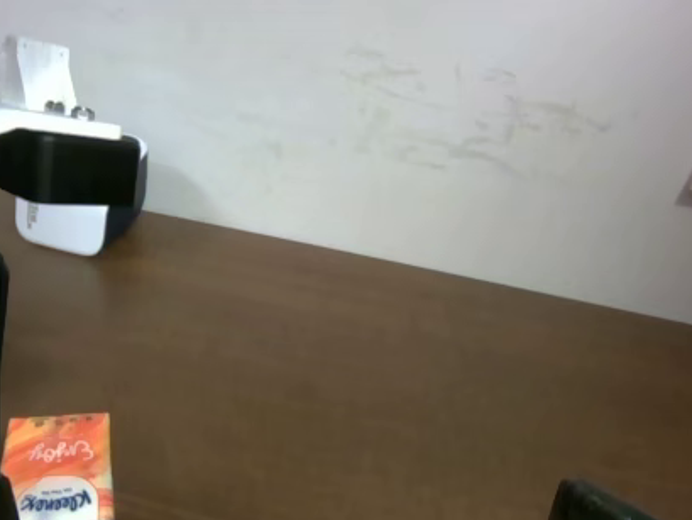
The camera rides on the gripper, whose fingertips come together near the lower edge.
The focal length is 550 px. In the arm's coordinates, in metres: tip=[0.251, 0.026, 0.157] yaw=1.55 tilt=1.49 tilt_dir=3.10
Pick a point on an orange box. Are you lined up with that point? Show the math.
Orange box: pixel (54, 464)
Going straight down, the gripper lands: below the picture
Error right in the picture ~ -0.090 m
Error up in the picture ~ 0.126 m
Picture right, in the arm's axes = (cos(yaw), sin(yaw)) = (cos(1.55), sin(1.55)) = (0.021, 1.000)
Picture up, in the arm's axes = (-sin(yaw), cos(yaw)) = (-1.000, 0.021)
Move = error right * picture right + error up * picture up = -0.090 * (0.021, 1.000) + 0.126 * (-1.000, 0.021) = (-0.128, -0.087) m
New position = tip + move = (0.251, 0.026) + (-0.128, -0.087) = (0.123, -0.061) m
Distance to move = sqrt((-0.128)**2 + (-0.087)**2) = 0.155 m
Lined up (within 0.02 m)? 0.155 >= 0.02, so no
